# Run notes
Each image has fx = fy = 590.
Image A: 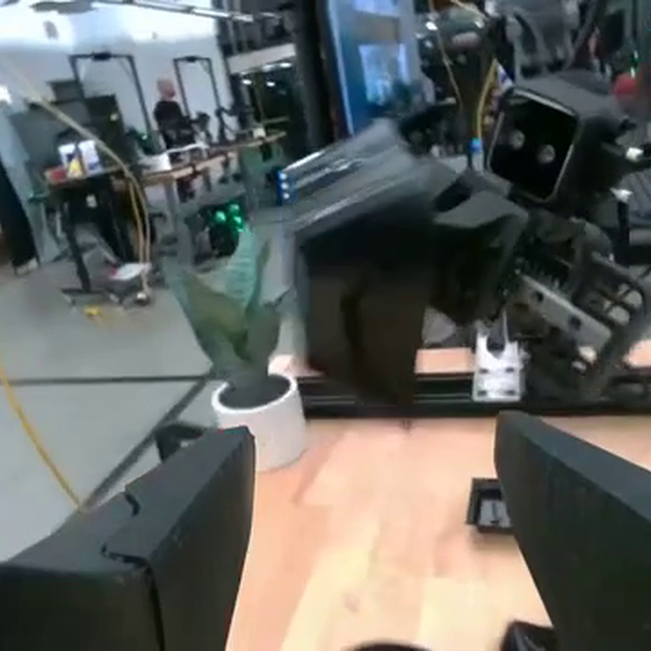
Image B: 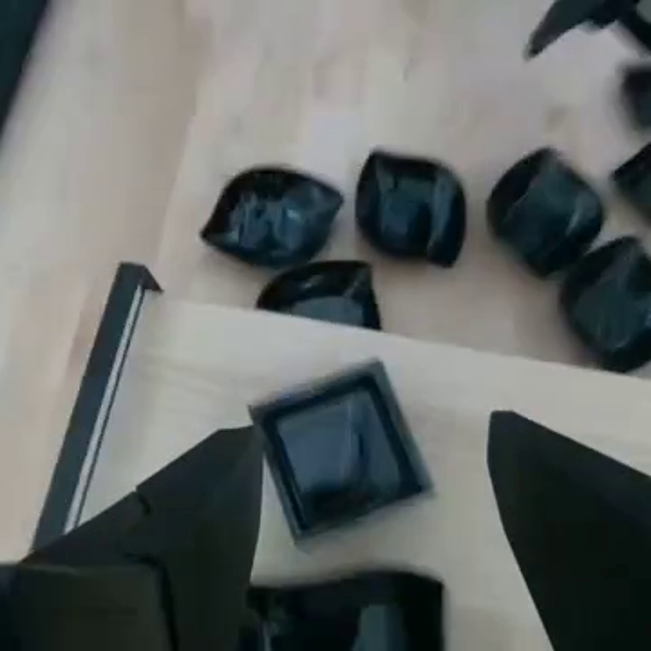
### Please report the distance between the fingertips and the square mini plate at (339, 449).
About 14.6 centimetres

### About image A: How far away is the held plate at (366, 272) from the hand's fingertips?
About 14.6 centimetres

